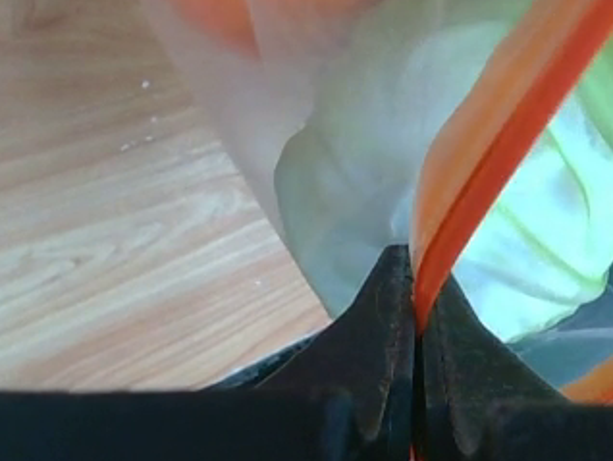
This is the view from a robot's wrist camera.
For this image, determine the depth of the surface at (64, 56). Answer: around 29.0cm
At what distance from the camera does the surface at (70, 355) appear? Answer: around 32.7cm
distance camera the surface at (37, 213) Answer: around 30.4cm
